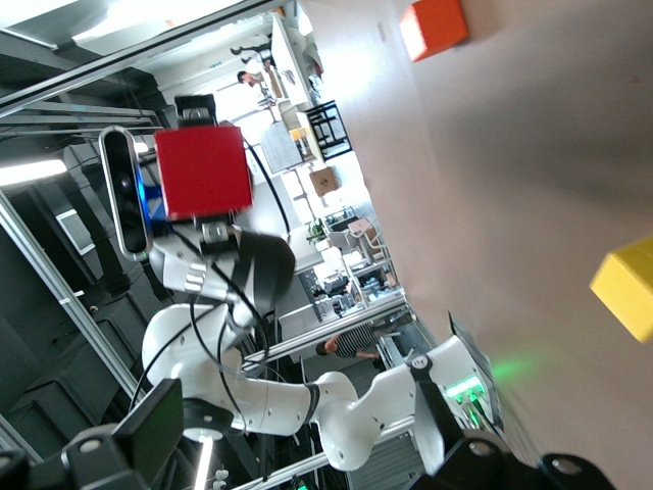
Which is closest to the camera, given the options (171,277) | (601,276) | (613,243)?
(601,276)

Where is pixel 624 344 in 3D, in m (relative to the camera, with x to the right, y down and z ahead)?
(0.271, 0.090, 0.358)

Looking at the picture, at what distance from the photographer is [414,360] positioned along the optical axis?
931mm

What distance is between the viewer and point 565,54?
0.29 m

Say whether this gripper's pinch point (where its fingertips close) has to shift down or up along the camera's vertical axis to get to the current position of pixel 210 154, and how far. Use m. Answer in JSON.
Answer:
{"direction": "up", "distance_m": 0.132}

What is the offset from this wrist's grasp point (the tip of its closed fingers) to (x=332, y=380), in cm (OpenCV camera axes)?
(1.8, 25.5, 76.6)

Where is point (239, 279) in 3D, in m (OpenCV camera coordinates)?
(-0.095, 0.034, 0.419)

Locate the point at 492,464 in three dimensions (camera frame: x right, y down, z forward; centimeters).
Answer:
(4.1, 5.5, 9.9)

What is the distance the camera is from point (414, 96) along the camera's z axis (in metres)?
0.63

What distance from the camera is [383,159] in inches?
39.63

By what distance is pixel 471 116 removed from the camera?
47.0 centimetres

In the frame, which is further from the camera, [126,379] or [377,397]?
[126,379]

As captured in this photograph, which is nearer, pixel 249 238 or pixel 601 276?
pixel 601 276

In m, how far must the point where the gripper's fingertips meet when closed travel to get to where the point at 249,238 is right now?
0.27

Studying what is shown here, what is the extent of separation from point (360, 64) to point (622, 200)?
2.275ft

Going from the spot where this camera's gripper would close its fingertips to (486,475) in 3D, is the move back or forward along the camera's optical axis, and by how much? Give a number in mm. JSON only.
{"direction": "back", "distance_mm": 69}

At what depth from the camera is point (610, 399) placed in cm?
41.7

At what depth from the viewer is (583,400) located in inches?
18.69

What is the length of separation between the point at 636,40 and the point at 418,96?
38.7 cm

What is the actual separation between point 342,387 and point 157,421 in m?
0.84

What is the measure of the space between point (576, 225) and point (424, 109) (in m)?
0.32

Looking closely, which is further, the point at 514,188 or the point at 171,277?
the point at 514,188

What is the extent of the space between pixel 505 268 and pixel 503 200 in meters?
0.12

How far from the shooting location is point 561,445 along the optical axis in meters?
0.59

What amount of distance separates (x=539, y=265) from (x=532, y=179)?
4.39 inches

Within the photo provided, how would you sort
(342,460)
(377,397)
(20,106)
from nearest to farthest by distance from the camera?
(342,460) < (377,397) < (20,106)

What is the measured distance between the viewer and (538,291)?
47.9cm
